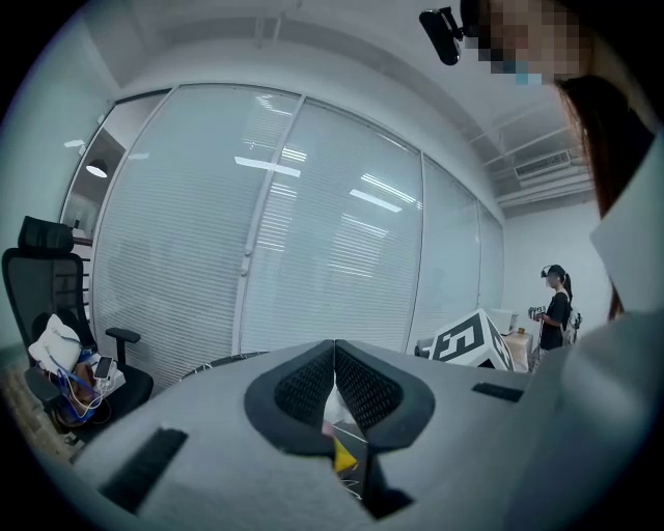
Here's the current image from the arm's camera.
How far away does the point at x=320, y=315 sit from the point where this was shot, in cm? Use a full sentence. From the viewpoint of this photo, the point at x=320, y=315 is 80.5 centimeters away.
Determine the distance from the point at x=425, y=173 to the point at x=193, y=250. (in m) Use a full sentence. Taking depth into account, the point at x=425, y=173 and the point at x=193, y=250 are 1.714 meters apart.
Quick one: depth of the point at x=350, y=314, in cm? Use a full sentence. The estimated depth of the point at x=350, y=314 from the camera is 85.6 centimeters.
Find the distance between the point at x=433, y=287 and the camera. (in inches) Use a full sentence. The range from the camera to the point at x=433, y=287 is 42.1 inches.
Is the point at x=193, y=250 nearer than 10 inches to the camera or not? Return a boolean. false
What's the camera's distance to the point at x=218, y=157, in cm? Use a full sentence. The point at x=218, y=157 appears at a camera distance of 64.7 centimeters.
